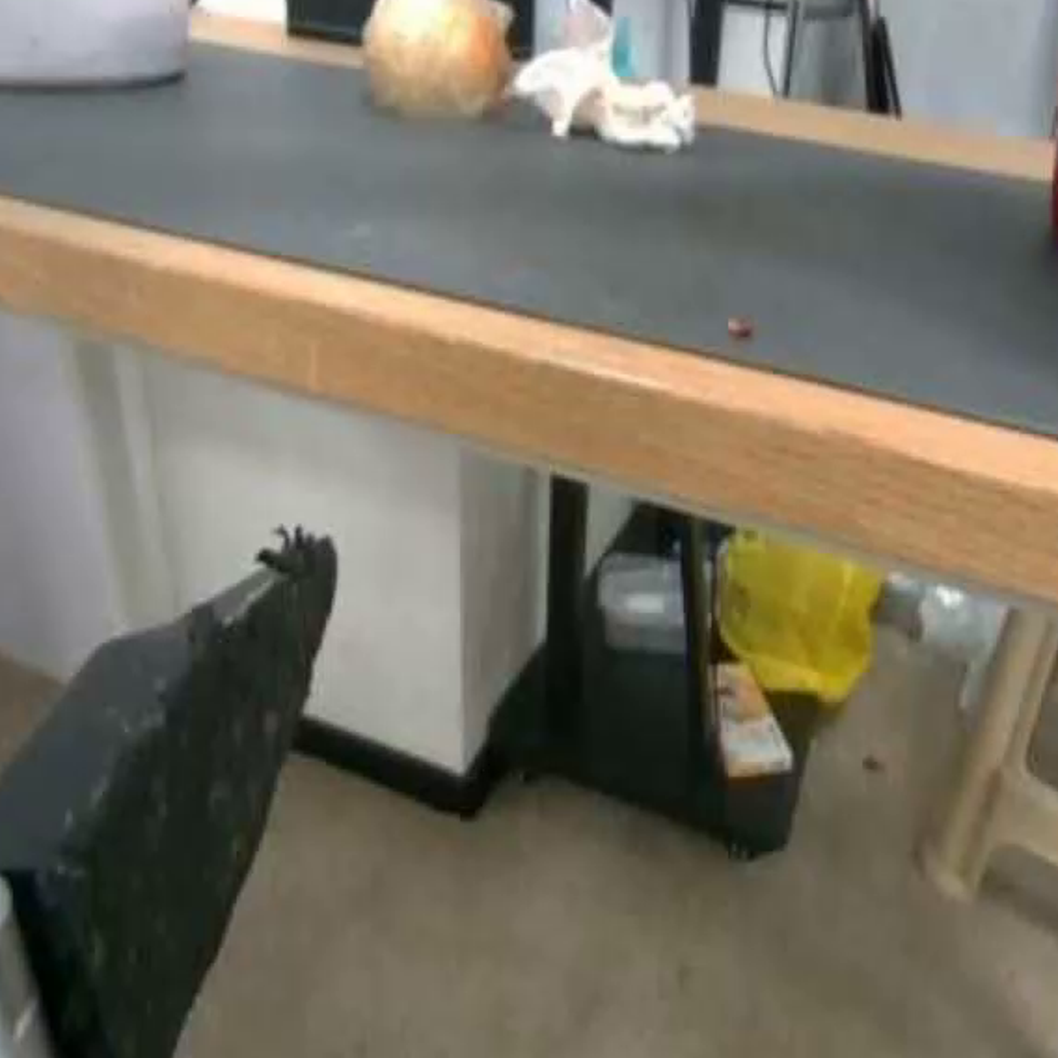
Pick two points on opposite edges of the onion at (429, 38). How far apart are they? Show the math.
True size ~ 8.4 cm
Edges: (364, 38), (505, 38)
Size in pixels = 505 - 364 = 141 px
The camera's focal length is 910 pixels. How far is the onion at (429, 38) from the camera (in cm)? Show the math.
Depth = focal length * true size / size in pixels = 910 * 8.4 / 141 = 54.2 cm
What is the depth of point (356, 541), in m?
1.191
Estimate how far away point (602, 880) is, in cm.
117.0
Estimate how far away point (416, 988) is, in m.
1.024
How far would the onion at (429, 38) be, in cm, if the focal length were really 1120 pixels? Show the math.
Depth = focal length * true size / size in pixels = 1120 * 8.4 / 141 = 66.7 cm
